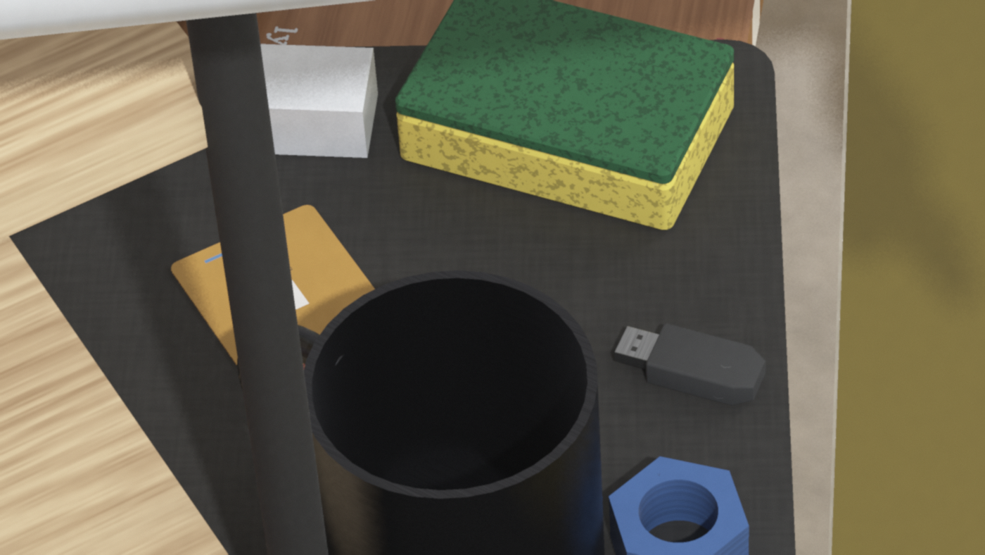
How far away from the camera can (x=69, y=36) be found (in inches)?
36.40

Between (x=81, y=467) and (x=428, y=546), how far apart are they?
0.15m

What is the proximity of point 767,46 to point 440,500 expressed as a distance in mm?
689

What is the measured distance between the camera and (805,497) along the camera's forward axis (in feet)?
6.36

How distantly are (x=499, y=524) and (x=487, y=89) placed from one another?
0.23 metres

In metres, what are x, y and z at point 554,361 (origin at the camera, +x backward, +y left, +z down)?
(-1.104, -0.019, 0.025)

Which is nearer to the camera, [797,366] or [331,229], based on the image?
[331,229]

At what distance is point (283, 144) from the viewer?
4.119 ft

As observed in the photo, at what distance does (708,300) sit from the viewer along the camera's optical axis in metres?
1.21

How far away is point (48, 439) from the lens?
1163mm

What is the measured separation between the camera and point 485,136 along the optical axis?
4.027 ft

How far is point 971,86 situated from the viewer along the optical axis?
7.541 ft

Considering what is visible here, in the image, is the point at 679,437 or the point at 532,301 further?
the point at 679,437

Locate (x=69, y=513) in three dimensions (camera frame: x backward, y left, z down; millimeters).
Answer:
(-1142, 132, 74)

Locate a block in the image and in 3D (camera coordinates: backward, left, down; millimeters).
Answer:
[321, 98], at (-1244, 58, -60)

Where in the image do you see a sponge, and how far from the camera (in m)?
[568, 105], 1.228 m

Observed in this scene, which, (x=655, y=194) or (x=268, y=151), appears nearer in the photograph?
(x=268, y=151)

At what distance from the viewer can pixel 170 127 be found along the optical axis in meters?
0.91

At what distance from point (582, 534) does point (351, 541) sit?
0.07 meters
